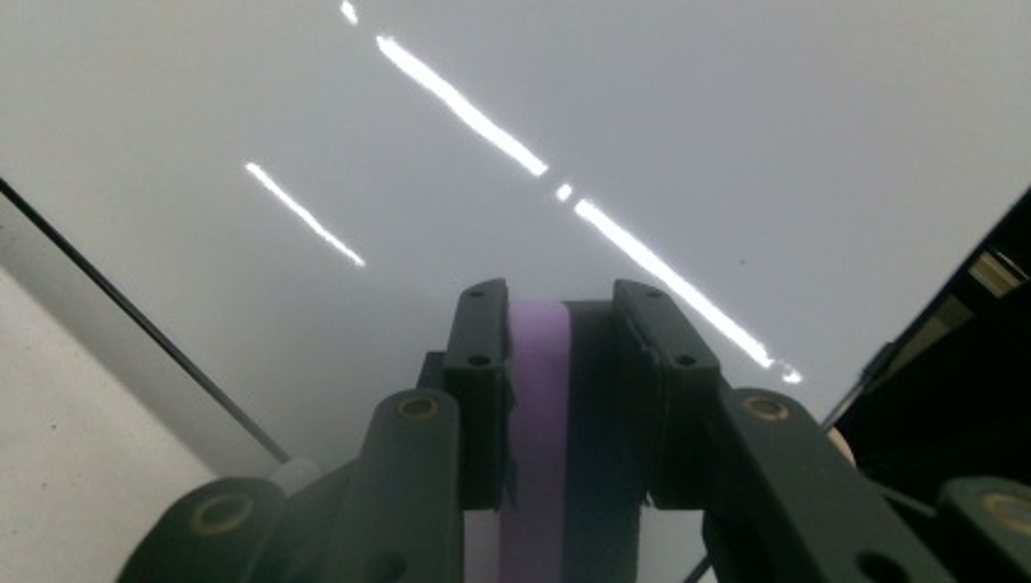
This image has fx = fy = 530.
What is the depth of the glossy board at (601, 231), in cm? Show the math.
True size ≈ 27.9 cm
Edge pixels: (59, 231), (986, 231)
Size in pixels = 986 − 59 = 927 px
Depth = focal length × true size / size in pixels = 530 × 27.9 / 927 = 16.0 cm
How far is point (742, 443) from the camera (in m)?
0.066
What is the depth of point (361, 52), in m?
0.162
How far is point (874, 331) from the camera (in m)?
0.157
